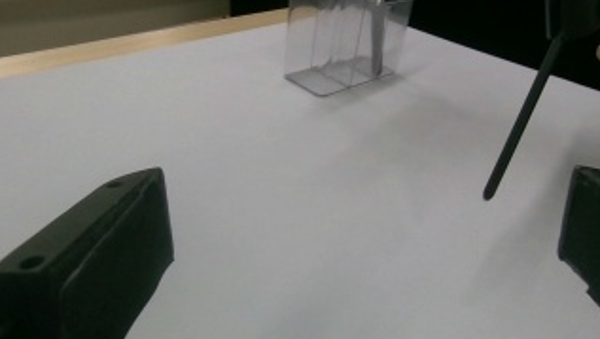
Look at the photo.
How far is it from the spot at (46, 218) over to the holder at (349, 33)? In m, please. Best guess: 0.277 meters.
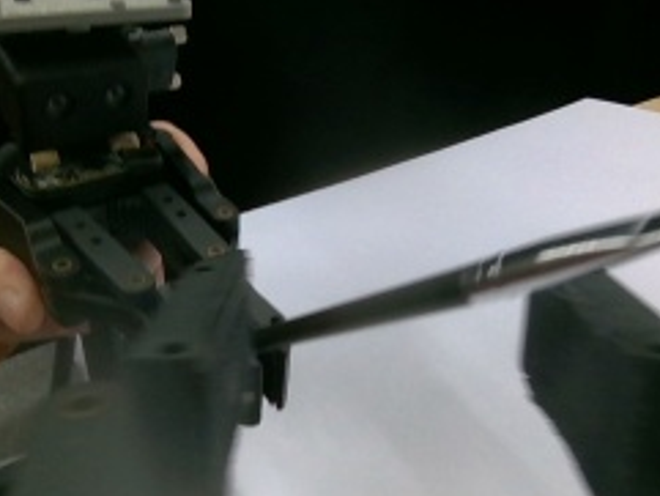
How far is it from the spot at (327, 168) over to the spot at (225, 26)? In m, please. Best guess: 0.240 meters.
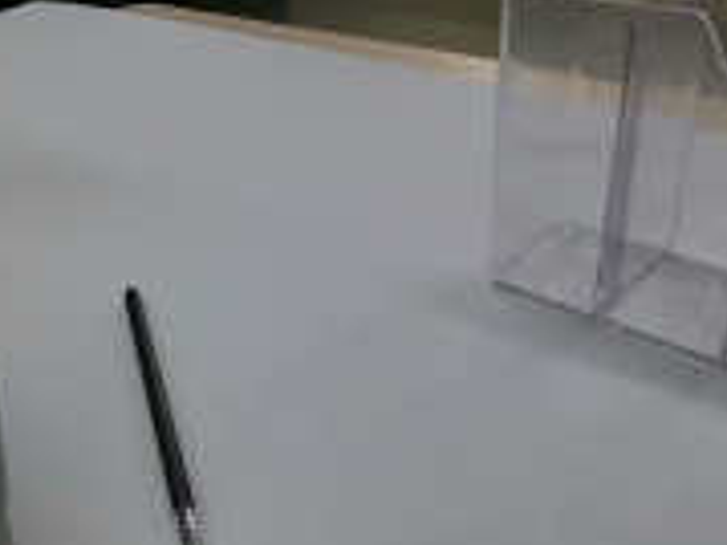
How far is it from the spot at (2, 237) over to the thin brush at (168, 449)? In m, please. Best guess: 0.161 meters.
